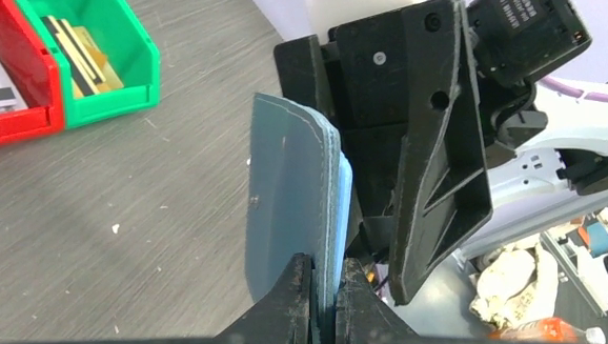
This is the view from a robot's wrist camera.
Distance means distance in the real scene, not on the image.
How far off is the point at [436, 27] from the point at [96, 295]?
About 0.404 m.
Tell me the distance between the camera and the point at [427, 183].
0.177 m or so.
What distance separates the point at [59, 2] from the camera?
0.554 m from the camera.
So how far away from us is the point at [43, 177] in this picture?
0.466 m, roughly.
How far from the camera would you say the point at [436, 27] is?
The point at [436, 27] sits about 0.185 m away.
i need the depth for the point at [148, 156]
0.559 m or so.
